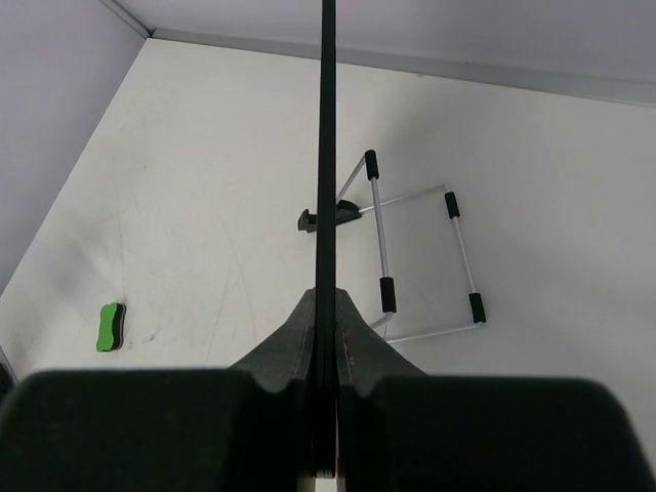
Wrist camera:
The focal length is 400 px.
the point at x=110, y=275 vs the point at x=608, y=99 farther	The point at x=110, y=275
the point at x=237, y=208 vs the point at x=168, y=33 farther	The point at x=168, y=33
the point at x=616, y=314 vs the point at x=251, y=267 farther	The point at x=251, y=267
d(the point at x=493, y=57, the point at x=608, y=99)	122 millimeters
